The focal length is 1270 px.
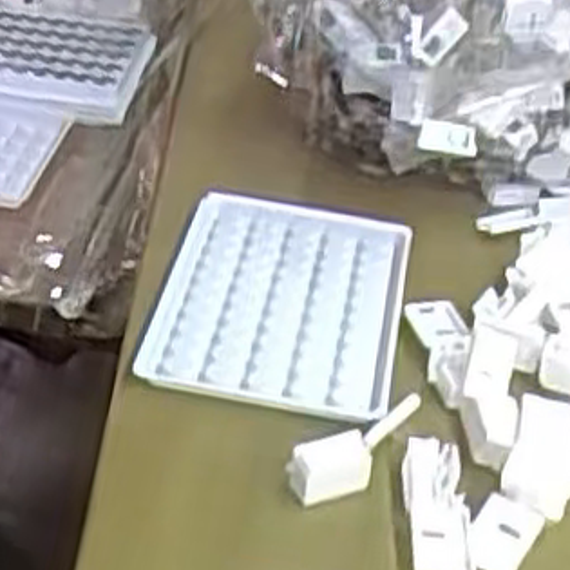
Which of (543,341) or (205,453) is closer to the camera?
(205,453)

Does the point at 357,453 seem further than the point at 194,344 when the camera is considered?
No

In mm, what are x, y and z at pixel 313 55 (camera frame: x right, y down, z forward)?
(13, -104, 569)

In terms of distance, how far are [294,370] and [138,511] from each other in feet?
0.578

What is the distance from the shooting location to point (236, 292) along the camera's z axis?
571 millimetres

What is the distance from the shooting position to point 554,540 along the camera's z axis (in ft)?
1.385

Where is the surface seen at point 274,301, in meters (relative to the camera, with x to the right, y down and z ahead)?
(-0.005, 0.007, 0.570)

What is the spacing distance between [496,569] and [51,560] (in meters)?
1.048

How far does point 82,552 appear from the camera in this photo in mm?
406

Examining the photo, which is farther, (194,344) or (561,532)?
(194,344)

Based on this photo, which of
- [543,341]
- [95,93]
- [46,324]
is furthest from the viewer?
[95,93]

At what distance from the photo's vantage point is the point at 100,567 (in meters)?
0.401

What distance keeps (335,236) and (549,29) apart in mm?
126

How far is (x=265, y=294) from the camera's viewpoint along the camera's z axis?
0.569 metres

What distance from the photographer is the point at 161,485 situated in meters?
0.430

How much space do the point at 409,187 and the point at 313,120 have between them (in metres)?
0.055

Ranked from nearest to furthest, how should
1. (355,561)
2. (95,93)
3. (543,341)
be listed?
(355,561)
(543,341)
(95,93)

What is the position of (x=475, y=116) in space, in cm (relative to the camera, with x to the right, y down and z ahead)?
(7.9, -7.0, 52.7)

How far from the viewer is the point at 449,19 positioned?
0.526 metres

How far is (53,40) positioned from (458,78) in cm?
32.5

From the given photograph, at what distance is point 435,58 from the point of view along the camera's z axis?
1.766ft

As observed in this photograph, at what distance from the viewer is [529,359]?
1.599 feet

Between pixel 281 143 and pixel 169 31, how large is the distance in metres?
0.152
